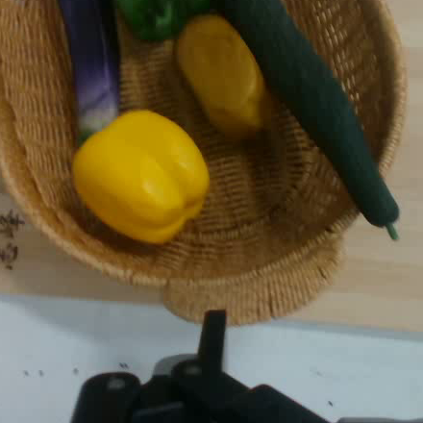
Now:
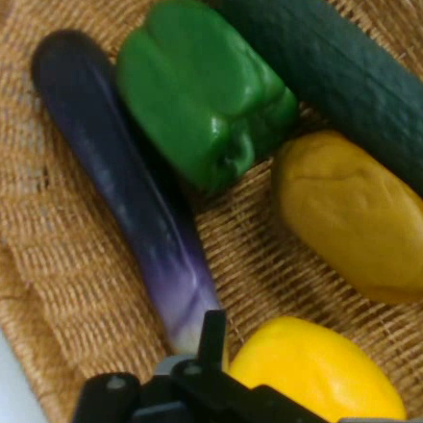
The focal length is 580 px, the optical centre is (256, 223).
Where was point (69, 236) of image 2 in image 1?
[30, 42]
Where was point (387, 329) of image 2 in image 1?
[221, 161]
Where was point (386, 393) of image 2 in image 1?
[198, 163]
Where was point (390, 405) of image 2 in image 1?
[197, 171]
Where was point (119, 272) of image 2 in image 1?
[56, 77]
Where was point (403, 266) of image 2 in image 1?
[234, 98]
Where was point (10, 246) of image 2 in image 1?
out of view
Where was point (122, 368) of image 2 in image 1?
[40, 127]
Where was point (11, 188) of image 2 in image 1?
out of view
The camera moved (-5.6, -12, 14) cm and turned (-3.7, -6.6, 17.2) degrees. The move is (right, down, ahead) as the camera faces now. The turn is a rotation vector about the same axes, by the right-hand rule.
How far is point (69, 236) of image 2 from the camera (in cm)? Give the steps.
Match in image 1: (30, 42)
Lens distortion: small
Corrected for the turn = (30, 42) rotated by (3.7, 6.6, -17.2) degrees = (53, 73)
Disparity in y = 73 - 236 = -163 px
Pixels from centre = 73 - 223 = -150 px
Depth = (focal length × move down - pixels from centre × move ahead) / disparity = (580 × (-12) - (-150) × 14) / (-163) = (-6960 - (-2100)) / (-163) = -4860 / (-163) = 29.8 cm
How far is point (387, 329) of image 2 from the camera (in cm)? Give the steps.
Match in image 1: (221, 161)
Lens distortion: small
Corrected for the turn = (221, 161) rotated by (3.7, 6.6, -17.2) degrees = (264, 127)
Disparity in y = 127 - 329 = -202 px
Pixels from centre = 127 - 223 = -96 px
Depth = (focal length × move down - pixels from centre × move ahead) / disparity = (580 × (-12) - (-96) × 14) / (-202) = (-6960 - (-1344)) / (-202) = -5616 / (-202) = 27.8 cm
